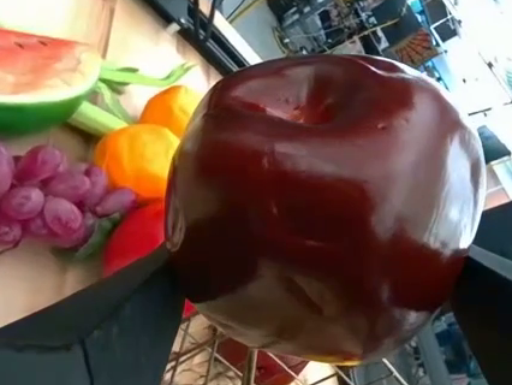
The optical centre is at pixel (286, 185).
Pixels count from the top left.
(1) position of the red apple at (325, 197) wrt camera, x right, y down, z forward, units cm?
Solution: (0.7, 0.2, 6.9)
